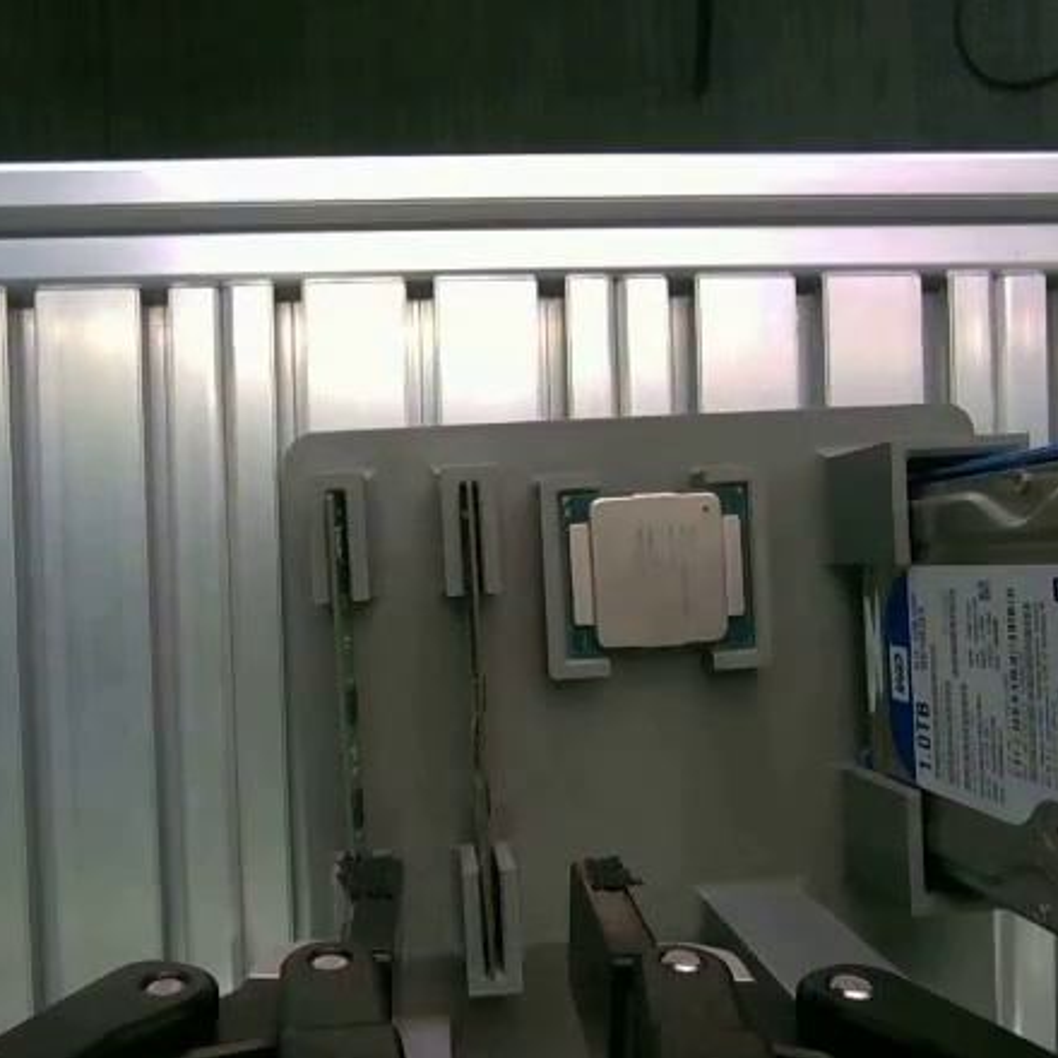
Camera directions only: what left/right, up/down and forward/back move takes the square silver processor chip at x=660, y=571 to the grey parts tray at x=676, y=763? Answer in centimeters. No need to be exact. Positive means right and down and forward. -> (+1, +6, +1)
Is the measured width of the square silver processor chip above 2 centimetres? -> yep
